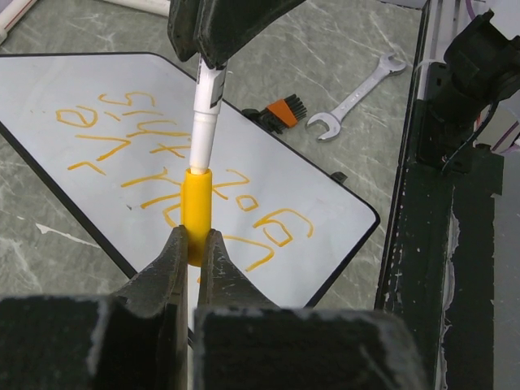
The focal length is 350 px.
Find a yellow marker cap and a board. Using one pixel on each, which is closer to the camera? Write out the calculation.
Yellow marker cap: pixel (196, 187), depth ≈ 13.6 cm
Board: pixel (88, 111), depth ≈ 36.6 cm
Comparison: 13.6 < 36.6
Closer: yellow marker cap
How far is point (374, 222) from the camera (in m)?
0.398
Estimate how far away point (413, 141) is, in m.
0.500
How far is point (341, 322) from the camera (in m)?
0.034
